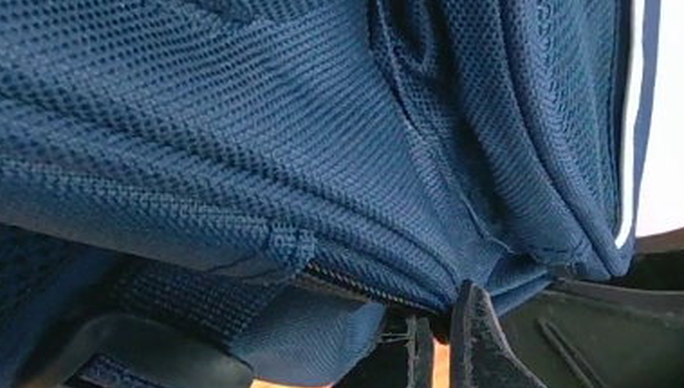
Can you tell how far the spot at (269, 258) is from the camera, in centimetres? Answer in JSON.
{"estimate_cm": 11.4}
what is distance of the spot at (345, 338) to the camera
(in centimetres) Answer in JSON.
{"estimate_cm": 15.6}
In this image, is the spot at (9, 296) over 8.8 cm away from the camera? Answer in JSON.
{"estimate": true}
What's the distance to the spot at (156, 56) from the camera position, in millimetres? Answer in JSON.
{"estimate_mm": 96}
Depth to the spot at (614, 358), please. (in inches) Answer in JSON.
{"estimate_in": 8.6}
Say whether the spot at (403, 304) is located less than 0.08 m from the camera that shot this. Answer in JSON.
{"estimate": false}
